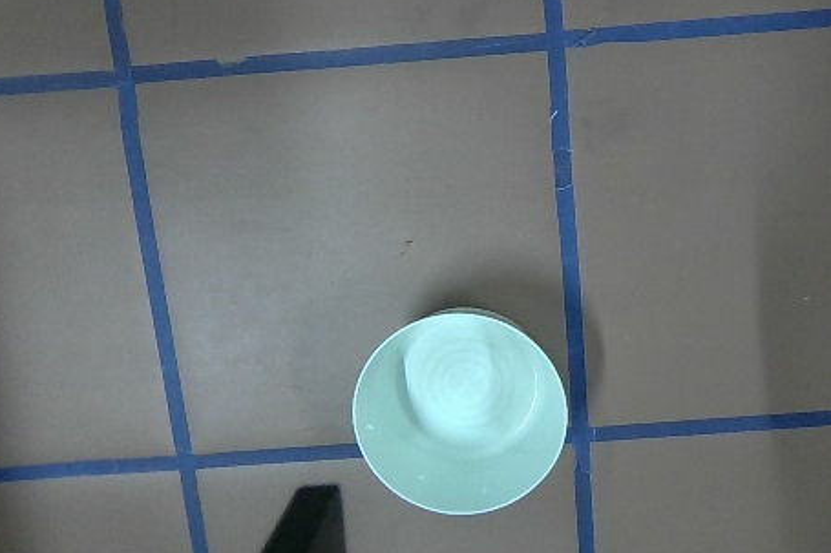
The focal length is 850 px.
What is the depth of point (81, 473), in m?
0.515
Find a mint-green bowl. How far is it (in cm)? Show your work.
Location: (459, 407)
Opposite edges: (388, 341), (533, 487)
Size in pixels = sqrt((533 - 388)**2 + (487 - 341)**2) = 206 px
Actual size ~ 11.6 cm
Depth = focal length * actual size / size in pixels = 850 * 11.6 / 206 = 47.9 cm
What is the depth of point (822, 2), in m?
0.465
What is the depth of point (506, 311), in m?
0.500
